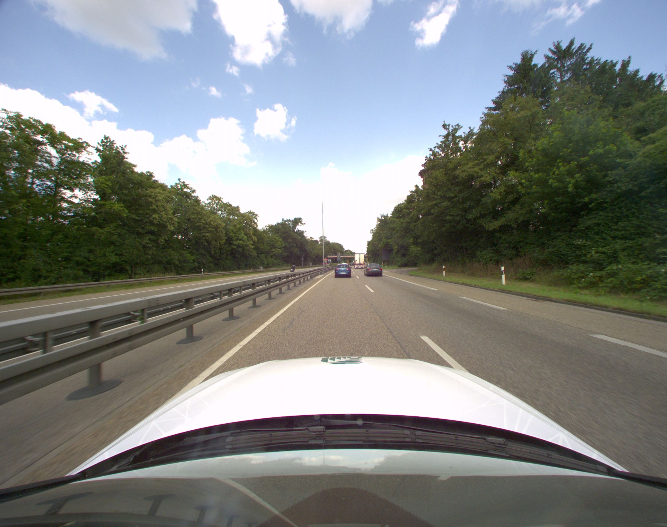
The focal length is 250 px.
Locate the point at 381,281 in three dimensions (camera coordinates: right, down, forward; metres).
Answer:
(3.53, 1.54, 20.27)

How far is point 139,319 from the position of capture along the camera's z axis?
6.18 metres

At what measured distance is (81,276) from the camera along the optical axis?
1866 centimetres

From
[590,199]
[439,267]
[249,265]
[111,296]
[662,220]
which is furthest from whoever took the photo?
[249,265]

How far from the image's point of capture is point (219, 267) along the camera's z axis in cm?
4073

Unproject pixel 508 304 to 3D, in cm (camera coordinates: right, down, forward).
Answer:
(602, 149, 884)

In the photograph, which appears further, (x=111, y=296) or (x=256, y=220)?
(x=256, y=220)

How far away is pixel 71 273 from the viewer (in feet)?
59.0

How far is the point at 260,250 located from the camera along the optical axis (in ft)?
207

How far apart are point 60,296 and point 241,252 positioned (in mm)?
29723

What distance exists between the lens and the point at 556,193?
15.4 metres

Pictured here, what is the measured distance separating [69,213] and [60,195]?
2.06m

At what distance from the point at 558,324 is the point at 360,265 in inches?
2328

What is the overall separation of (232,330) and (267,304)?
3.66 m

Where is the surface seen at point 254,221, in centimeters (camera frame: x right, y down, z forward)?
(-1906, -902, 5682)

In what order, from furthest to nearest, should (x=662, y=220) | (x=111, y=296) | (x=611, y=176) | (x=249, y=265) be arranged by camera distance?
(x=249, y=265)
(x=111, y=296)
(x=611, y=176)
(x=662, y=220)

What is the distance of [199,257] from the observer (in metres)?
34.4

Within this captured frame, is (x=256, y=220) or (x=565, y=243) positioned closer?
(x=565, y=243)

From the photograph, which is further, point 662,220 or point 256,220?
point 256,220

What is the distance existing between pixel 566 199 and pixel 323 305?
43.2 ft

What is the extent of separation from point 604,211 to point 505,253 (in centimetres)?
663

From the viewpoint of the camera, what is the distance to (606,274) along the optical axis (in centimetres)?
1074

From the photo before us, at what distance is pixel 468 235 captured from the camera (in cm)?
2254
